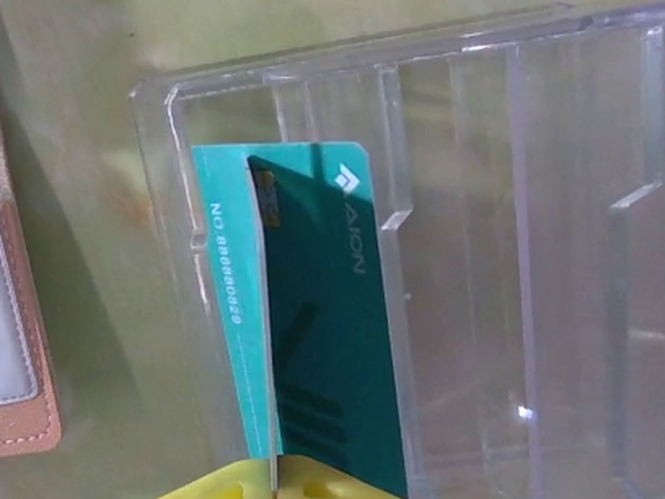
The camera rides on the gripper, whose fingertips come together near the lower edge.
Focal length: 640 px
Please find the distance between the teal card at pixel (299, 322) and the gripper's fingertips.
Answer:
roughly 3.3cm
